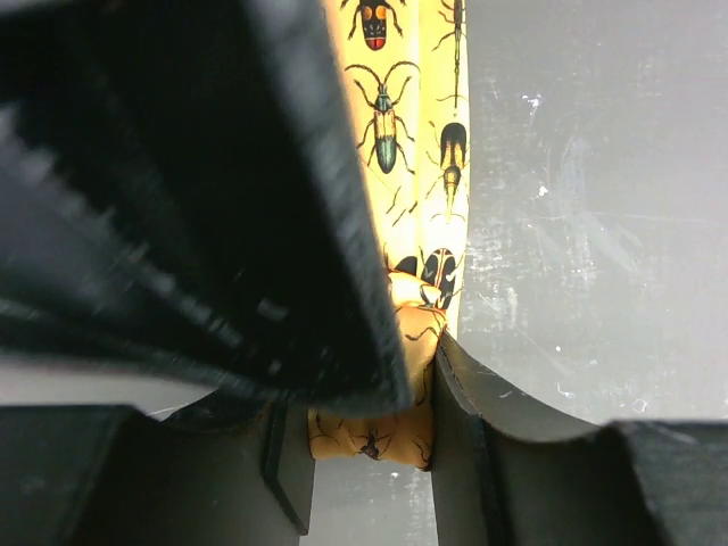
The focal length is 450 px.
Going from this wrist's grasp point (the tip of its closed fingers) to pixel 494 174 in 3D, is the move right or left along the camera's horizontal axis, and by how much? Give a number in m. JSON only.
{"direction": "right", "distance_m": 0.040}

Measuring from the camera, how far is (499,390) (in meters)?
0.088

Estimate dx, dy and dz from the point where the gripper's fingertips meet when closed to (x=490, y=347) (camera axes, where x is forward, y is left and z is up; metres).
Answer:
(0.004, -0.041, -0.006)

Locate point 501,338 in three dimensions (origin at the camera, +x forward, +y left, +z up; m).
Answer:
(0.153, -0.045, -0.022)

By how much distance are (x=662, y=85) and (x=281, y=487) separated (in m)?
0.164

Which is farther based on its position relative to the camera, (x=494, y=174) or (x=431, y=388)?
(x=494, y=174)

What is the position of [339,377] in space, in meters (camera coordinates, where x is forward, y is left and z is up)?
(0.074, 0.005, -0.017)

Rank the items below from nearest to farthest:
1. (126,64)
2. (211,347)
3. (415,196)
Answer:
(126,64), (211,347), (415,196)

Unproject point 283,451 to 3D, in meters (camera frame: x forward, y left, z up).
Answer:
(0.082, 0.016, -0.033)

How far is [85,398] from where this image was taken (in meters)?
0.152

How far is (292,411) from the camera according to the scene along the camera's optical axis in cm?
9.1

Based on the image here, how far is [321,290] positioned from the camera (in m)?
0.061

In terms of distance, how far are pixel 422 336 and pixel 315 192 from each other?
7.9 cm

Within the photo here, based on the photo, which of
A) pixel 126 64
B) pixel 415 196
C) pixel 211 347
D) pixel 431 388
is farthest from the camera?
pixel 415 196

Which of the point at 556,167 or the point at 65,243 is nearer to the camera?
the point at 65,243

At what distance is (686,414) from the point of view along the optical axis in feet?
0.517

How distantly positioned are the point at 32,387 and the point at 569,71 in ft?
0.687

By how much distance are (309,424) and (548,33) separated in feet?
0.459

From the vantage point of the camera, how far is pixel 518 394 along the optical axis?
0.087 metres

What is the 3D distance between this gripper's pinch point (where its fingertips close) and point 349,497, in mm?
62

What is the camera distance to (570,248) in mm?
150

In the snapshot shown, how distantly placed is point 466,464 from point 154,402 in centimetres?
12.1

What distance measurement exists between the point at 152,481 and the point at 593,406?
154mm

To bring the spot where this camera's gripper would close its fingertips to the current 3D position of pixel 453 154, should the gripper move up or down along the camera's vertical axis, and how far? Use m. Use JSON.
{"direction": "up", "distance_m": 0.056}

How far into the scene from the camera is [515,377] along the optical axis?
0.506 feet

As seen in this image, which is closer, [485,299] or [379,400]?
[379,400]

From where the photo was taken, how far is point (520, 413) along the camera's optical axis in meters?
0.074
